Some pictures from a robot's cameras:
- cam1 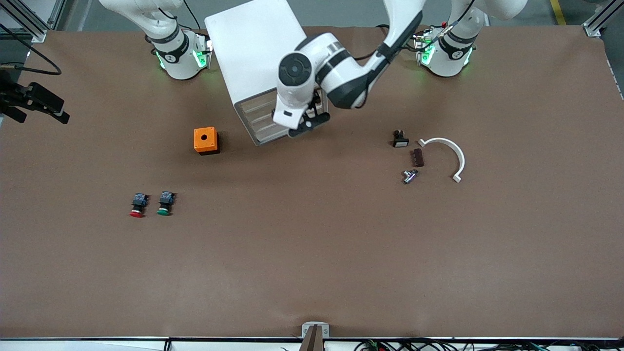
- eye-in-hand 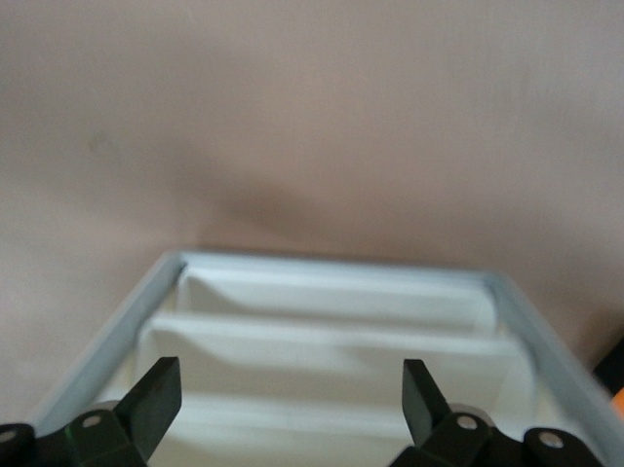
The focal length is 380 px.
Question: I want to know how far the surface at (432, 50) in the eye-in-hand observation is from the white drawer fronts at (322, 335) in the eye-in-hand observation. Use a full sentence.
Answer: In the real scene, the surface at (432, 50) in the eye-in-hand observation and the white drawer fronts at (322, 335) in the eye-in-hand observation are separated by 20.6 cm, point to point.

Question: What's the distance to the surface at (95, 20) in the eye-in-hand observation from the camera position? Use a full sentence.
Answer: The distance between the camera and the surface at (95, 20) in the eye-in-hand observation comes out to 26.1 cm.

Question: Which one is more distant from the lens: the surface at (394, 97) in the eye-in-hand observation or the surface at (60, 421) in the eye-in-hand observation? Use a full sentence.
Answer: As for the surface at (394, 97) in the eye-in-hand observation and the surface at (60, 421) in the eye-in-hand observation, the farther away is the surface at (394, 97) in the eye-in-hand observation.

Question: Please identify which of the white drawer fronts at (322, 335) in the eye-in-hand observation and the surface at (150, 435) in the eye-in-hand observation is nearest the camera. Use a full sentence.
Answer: The white drawer fronts at (322, 335) in the eye-in-hand observation and the surface at (150, 435) in the eye-in-hand observation differ in depth, and the closer of them is the surface at (150, 435) in the eye-in-hand observation.

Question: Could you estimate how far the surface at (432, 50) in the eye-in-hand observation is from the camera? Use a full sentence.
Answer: From the look of it, the surface at (432, 50) in the eye-in-hand observation is 25.4 cm from the camera.

